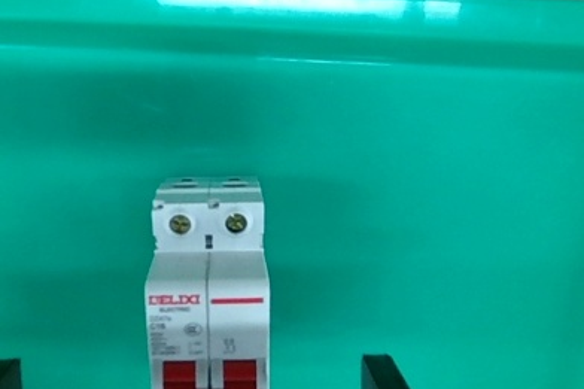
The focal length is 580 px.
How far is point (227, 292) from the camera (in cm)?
16.4
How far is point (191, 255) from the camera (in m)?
0.179
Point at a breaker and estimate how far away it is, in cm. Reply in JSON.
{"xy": [207, 280], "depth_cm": 16.6}
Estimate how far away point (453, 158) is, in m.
0.220
